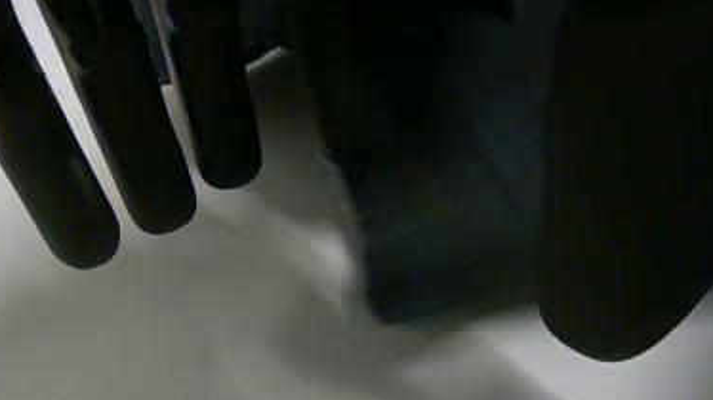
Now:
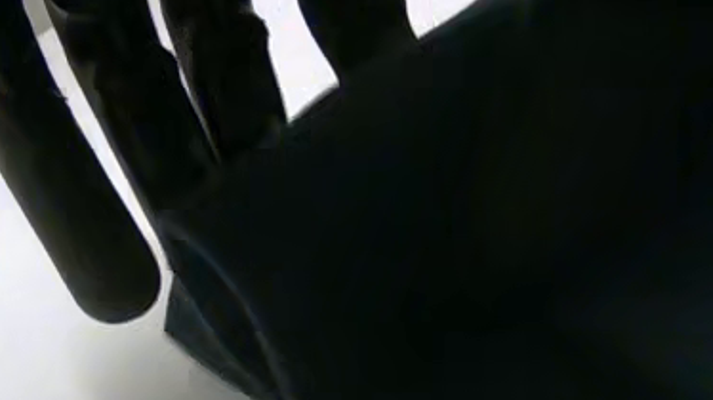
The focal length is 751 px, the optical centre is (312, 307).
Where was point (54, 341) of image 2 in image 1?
out of view
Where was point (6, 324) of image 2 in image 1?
out of view
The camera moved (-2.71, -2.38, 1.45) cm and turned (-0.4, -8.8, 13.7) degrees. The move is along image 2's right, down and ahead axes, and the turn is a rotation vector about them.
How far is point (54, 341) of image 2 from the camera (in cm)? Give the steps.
Same point in image 1: out of view, so can't triangulate
Depth by eye ≈ 23.7 cm
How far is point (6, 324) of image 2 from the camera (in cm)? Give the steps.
Same point in image 1: out of view, so can't triangulate
Depth by eye ≈ 25.7 cm
